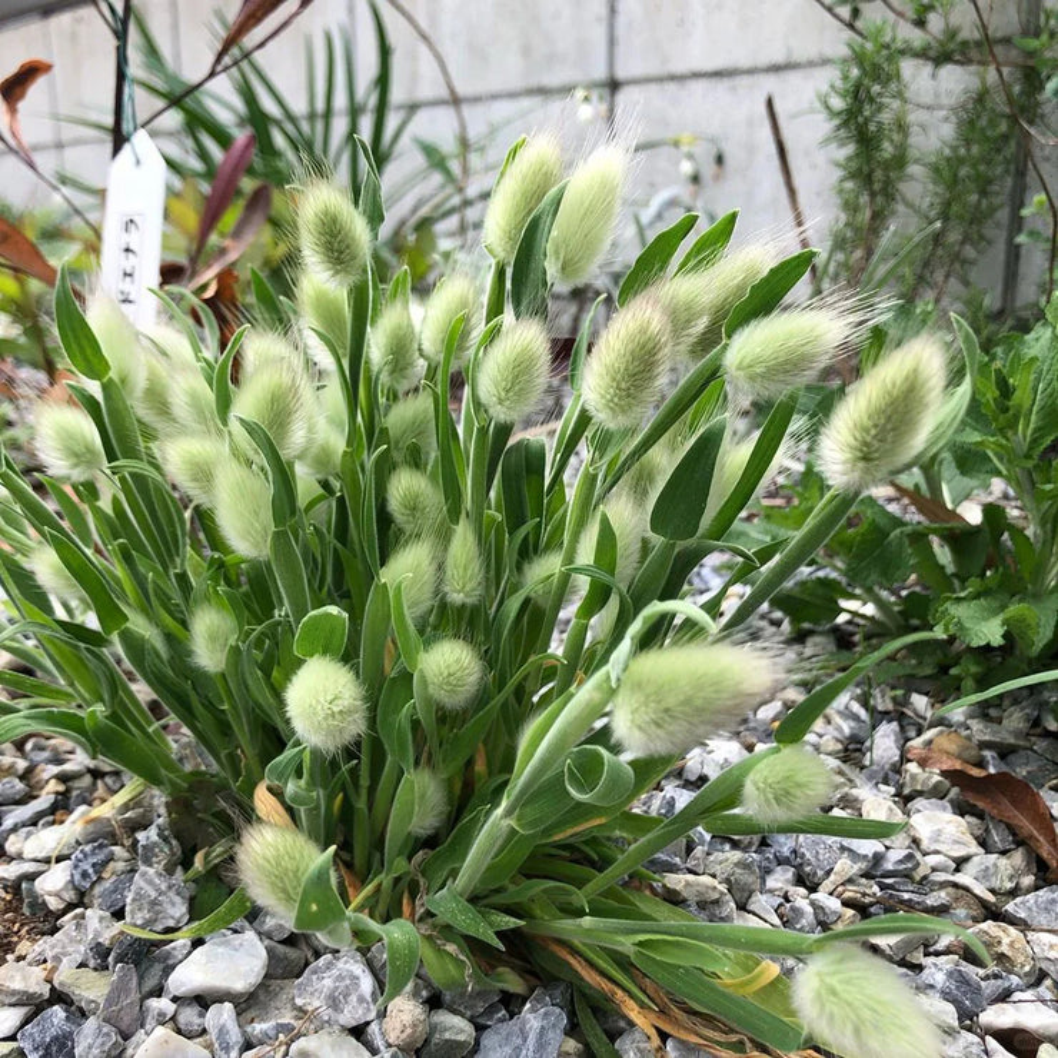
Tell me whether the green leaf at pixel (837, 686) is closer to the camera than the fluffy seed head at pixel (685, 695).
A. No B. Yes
A
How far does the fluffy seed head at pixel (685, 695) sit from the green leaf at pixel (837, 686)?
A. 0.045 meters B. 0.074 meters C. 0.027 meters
B
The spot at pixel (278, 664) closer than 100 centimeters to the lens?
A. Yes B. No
A
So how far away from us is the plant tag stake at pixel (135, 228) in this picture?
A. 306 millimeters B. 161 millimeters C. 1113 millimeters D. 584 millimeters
D
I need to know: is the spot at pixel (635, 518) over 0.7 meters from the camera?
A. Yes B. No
B
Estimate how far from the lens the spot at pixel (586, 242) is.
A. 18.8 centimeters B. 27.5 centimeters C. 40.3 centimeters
C
